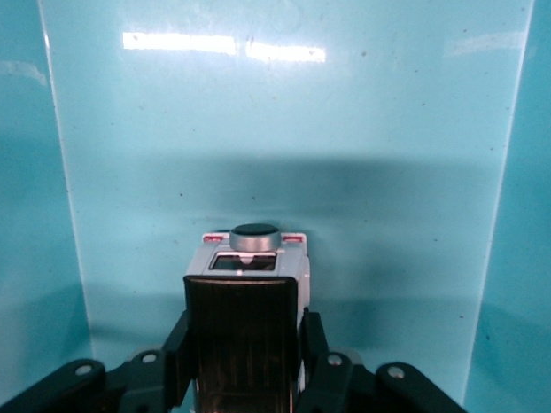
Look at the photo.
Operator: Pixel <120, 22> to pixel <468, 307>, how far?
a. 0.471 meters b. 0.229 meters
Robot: b
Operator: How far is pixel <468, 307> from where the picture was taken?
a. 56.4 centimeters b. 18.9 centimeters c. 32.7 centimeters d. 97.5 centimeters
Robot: b
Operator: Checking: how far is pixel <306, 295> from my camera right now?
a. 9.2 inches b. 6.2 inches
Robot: b
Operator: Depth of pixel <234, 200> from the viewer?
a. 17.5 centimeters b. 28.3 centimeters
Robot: a
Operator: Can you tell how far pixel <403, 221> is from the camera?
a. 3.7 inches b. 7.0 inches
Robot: b
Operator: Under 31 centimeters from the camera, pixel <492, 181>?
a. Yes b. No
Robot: a
